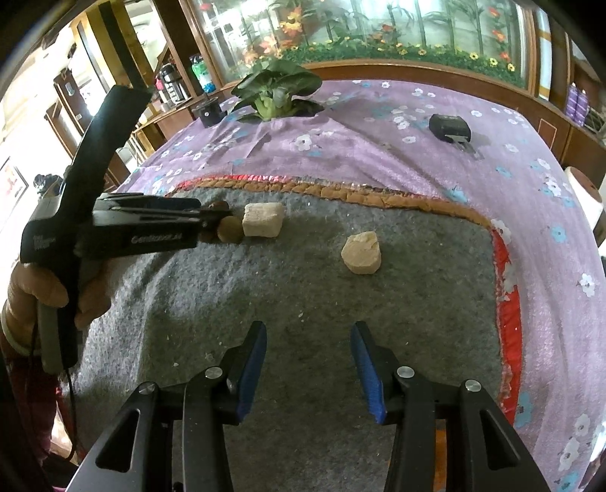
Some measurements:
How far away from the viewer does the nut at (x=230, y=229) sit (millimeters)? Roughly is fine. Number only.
182
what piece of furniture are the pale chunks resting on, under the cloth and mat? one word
table
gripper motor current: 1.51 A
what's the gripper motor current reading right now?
the gripper motor current is 1.51 A.
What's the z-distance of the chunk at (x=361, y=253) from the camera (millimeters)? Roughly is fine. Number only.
145
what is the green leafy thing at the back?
it's a plant with broad green leaves.
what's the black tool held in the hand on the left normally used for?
gripping and picking things up
